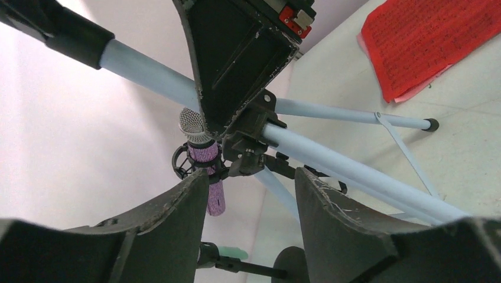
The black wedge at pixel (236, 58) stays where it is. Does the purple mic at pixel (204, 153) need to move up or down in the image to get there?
up
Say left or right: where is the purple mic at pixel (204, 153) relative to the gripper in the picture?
left
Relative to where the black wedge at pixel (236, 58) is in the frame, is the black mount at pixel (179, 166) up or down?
down
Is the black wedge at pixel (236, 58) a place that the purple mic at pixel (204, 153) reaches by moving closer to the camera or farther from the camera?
closer
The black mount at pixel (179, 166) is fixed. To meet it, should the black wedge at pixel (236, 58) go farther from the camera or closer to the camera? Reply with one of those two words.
farther
